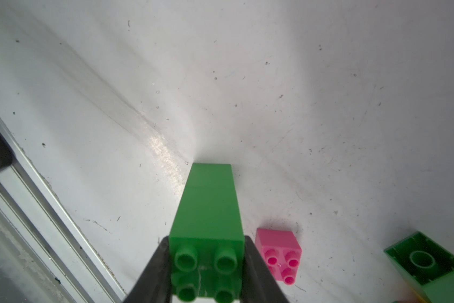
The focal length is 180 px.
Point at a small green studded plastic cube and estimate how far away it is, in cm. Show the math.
Position in the image: (205, 236)
Endpoints: (170, 232), (243, 234)
Apparent size = sqrt((243 - 170)^2 + (234 - 232)^2) = 73 px
Physical size: about 3.1 cm
Depth = focal length * physical size / apparent size = 180 * 3.1 / 73 = 7.6 cm
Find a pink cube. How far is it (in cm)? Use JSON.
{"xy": [277, 245], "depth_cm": 14.3}
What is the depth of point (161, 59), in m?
0.127
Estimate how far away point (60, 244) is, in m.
0.179
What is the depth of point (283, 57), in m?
0.124
